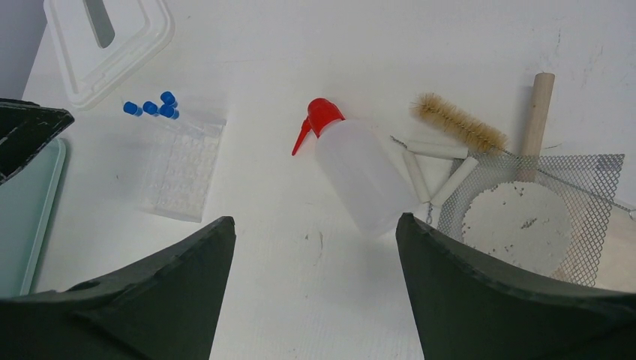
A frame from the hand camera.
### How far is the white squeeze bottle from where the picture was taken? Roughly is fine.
28 cm

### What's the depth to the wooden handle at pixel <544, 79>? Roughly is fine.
27 cm

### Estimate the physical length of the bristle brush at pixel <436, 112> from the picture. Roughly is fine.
9 cm

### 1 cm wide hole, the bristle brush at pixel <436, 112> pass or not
No

